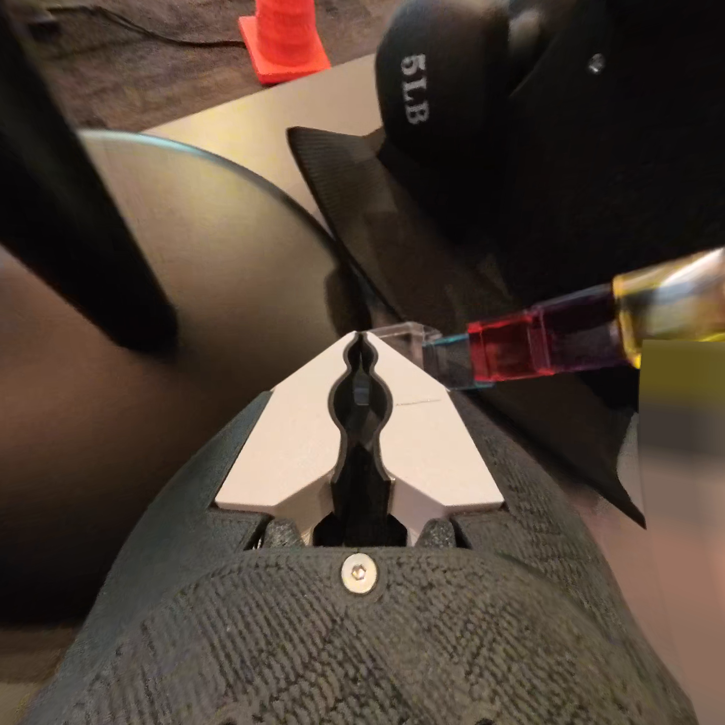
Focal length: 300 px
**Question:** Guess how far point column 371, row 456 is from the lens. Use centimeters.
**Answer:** 19.3

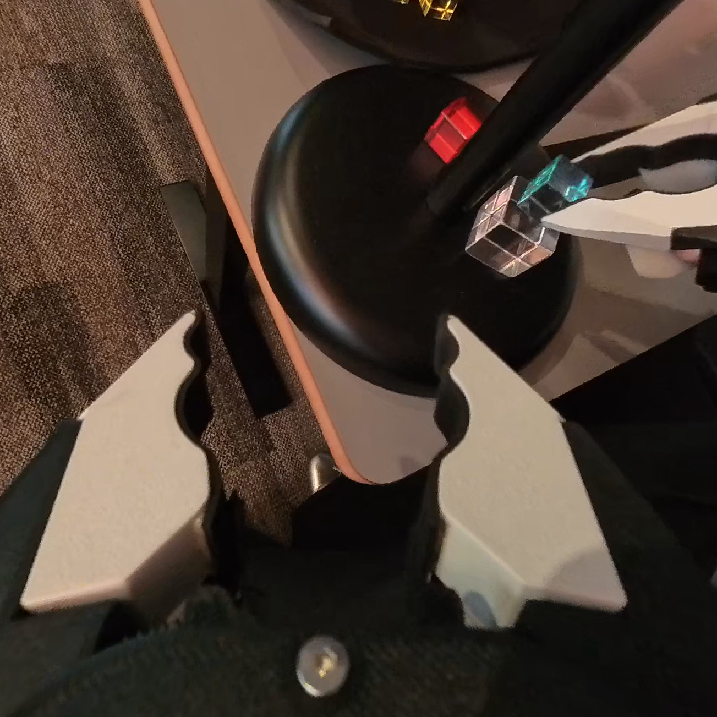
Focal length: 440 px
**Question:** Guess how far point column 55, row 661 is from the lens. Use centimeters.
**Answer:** 5.1

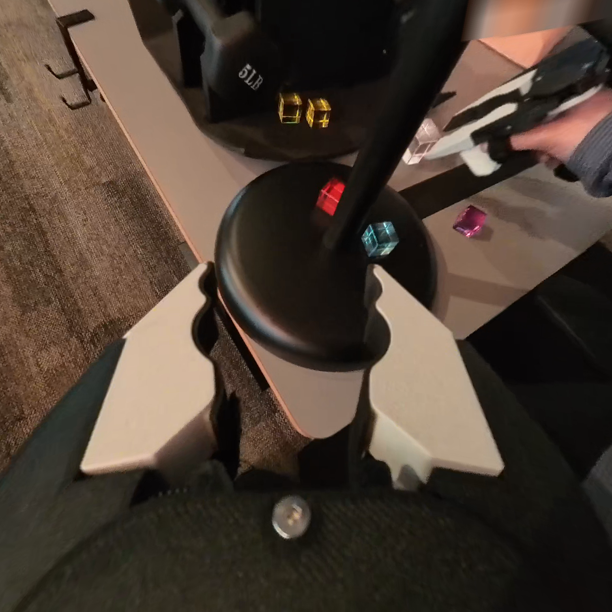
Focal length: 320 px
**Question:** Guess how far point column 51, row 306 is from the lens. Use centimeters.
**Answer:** 93.3

